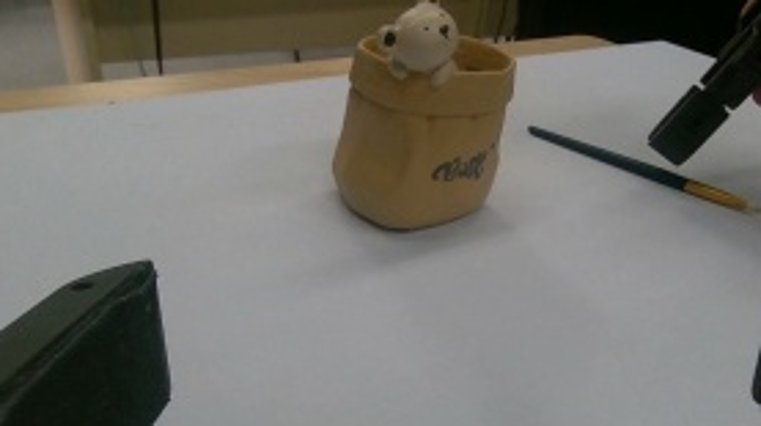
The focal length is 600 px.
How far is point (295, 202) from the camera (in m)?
0.305
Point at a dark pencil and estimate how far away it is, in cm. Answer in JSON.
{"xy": [646, 171], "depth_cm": 37.2}
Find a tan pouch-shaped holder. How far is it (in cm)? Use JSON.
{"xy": [416, 158], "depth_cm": 26.8}
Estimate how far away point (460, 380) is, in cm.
21.6
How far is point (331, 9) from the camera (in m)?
1.687
